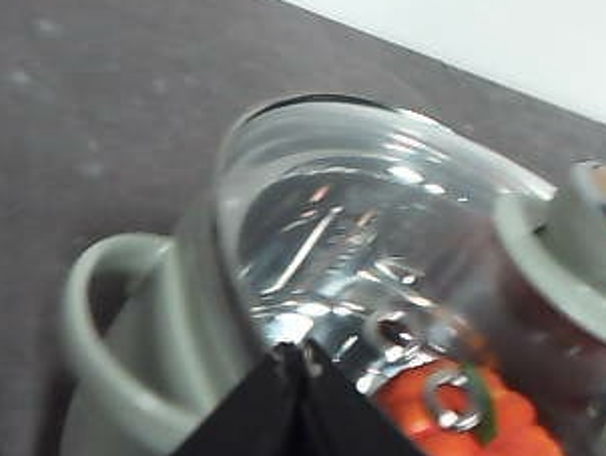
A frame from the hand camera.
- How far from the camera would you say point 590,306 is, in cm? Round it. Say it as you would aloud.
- twenty-seven centimetres
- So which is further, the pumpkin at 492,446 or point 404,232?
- point 404,232
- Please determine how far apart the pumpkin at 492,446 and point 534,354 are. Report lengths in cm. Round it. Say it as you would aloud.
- four centimetres
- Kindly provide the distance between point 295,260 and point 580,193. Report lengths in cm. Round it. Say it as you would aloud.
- thirteen centimetres
